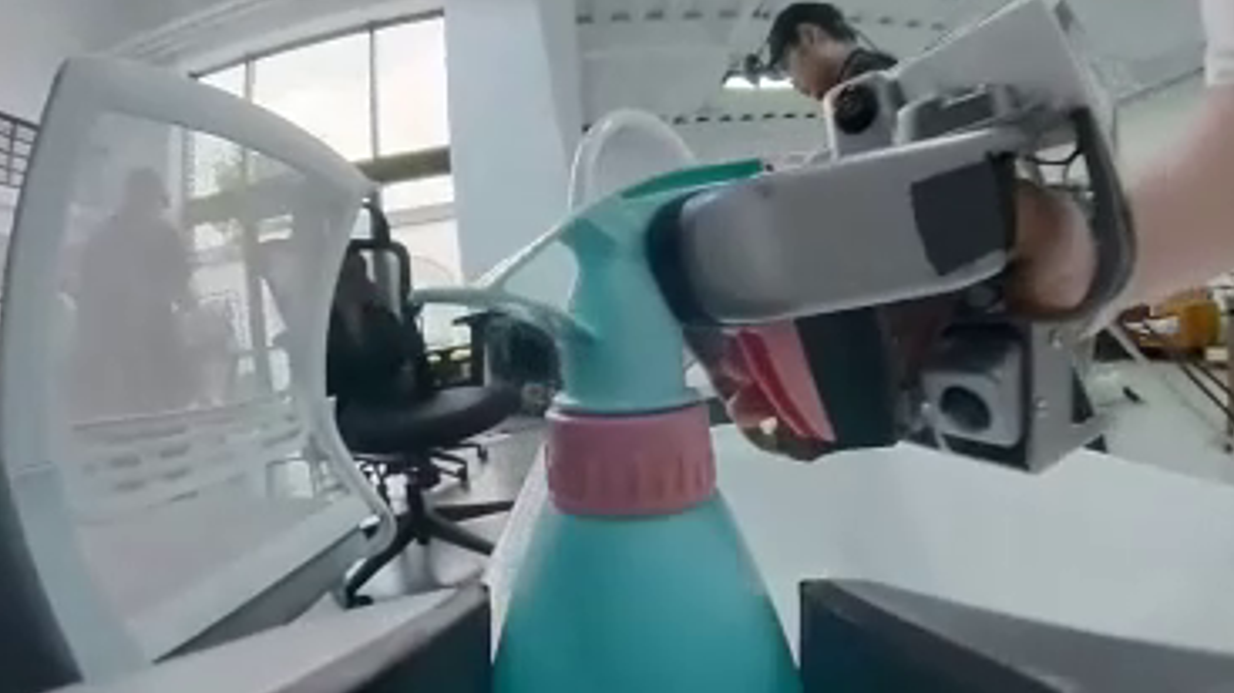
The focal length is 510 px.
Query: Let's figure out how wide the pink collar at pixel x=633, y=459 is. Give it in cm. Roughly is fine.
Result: Maybe 2 centimeters.
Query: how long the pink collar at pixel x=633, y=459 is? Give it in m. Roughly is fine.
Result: Maybe 0.03 meters.
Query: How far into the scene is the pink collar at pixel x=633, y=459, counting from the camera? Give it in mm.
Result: Approximately 99 millimeters.
